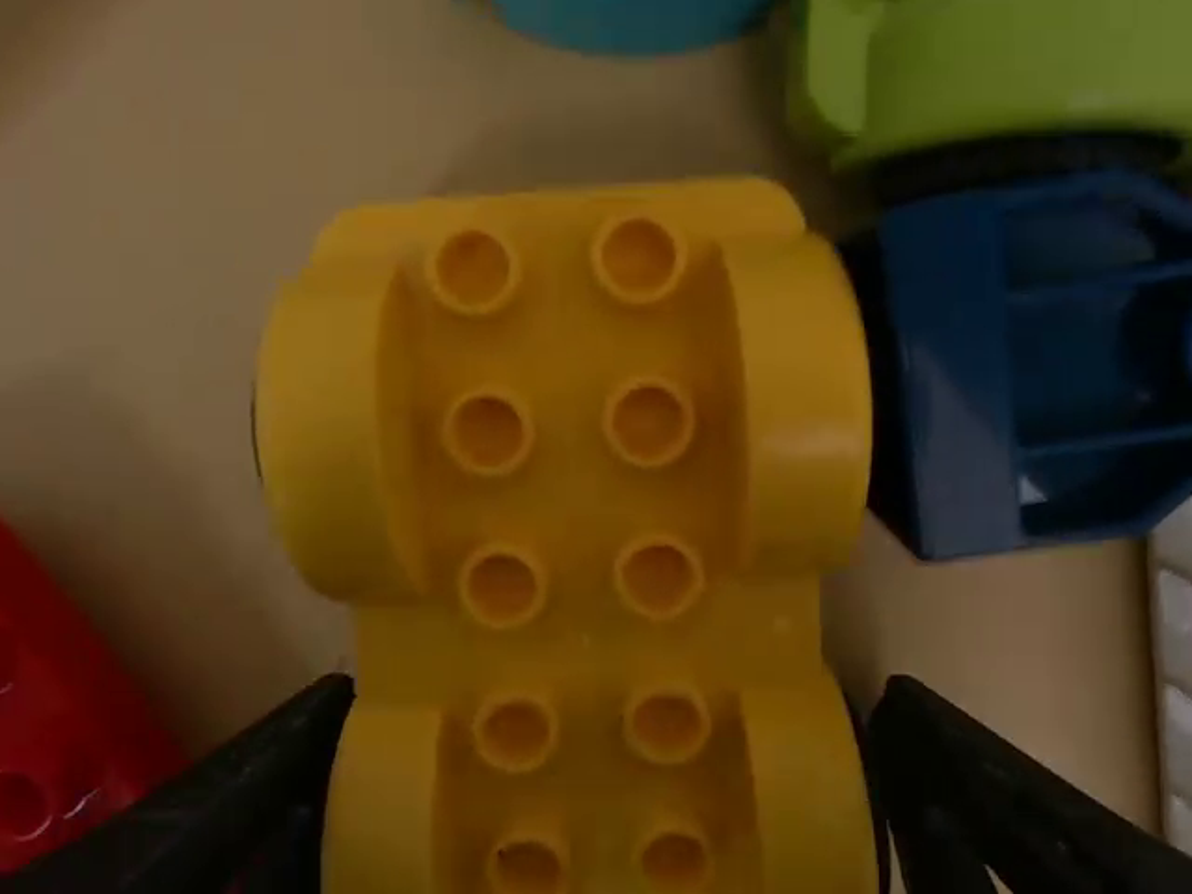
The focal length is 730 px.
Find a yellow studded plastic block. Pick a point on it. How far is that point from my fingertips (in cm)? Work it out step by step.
Where the fingertips would meet: pixel (615, 717), depth ~ 9.5 cm
Yellow studded plastic block: pixel (565, 419), depth ~ 7.1 cm
Ahead = object depth - fingertip depth = 7.1 - 9.5 = -2.4 cm
Right of the fingertips ~ -0.5 cm
Down from the fingertips ~ -3.8 cm
Distance = sqrt(ahead**2 + right**2 + down**2) = sqrt((-2.4)**2 + (-0.5)**2 + (-3.8)**2) = 4.5 cm
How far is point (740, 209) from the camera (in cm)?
7.2
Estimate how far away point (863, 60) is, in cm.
8.0
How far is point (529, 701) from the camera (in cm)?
7.3
